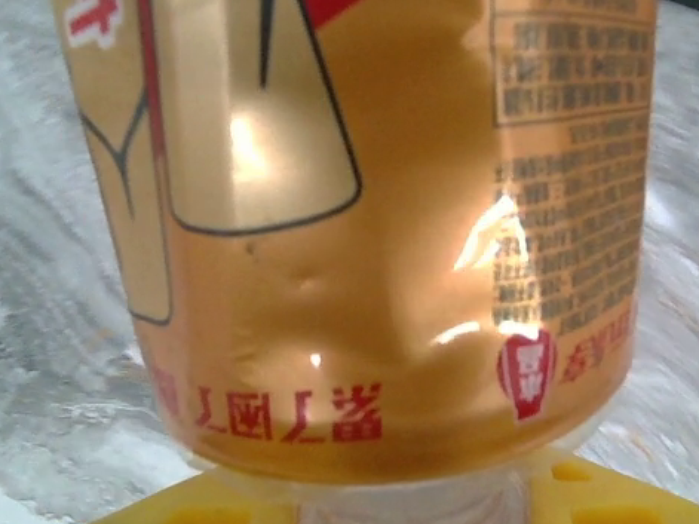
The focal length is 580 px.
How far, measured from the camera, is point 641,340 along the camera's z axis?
0.675 ft

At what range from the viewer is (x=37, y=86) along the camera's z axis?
203 millimetres

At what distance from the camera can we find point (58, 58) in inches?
8.07

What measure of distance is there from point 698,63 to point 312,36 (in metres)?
0.246

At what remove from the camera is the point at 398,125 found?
1.98 inches

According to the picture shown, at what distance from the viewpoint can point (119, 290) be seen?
0.629 feet

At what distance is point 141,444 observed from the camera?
183 mm

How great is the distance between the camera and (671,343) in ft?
0.677

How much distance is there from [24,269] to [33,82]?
6.4 cm

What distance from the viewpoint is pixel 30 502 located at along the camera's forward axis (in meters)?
0.177

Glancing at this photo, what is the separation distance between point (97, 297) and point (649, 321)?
0.630 ft

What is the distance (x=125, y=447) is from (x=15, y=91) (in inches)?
4.80

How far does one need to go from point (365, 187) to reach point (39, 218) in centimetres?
17.4

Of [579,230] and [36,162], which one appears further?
[36,162]

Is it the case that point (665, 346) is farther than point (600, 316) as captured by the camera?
Yes

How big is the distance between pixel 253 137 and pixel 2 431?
0.170 metres

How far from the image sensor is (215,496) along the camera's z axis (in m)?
0.075

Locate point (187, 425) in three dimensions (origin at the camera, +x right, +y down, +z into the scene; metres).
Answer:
(-0.017, 0.018, 0.064)

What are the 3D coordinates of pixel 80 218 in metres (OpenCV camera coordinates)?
(-0.086, -0.014, 0.195)

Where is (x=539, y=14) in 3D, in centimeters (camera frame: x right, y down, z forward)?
(1.7, -2.2, 5.1)
